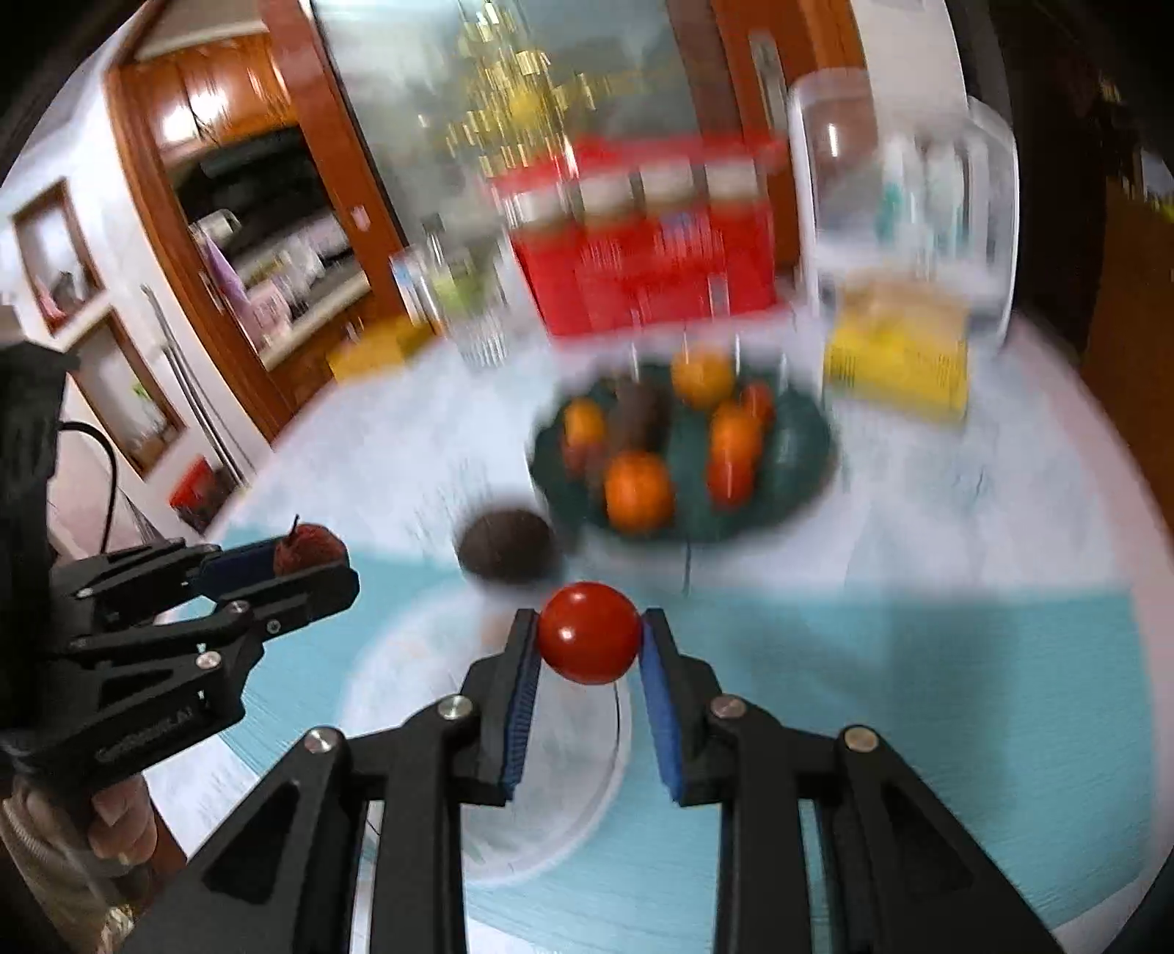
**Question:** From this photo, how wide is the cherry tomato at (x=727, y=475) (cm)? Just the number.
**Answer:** 3.2

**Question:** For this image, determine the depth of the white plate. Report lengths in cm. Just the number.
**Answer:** 22.7

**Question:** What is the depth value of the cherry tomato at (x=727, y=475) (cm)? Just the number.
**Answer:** 28.9

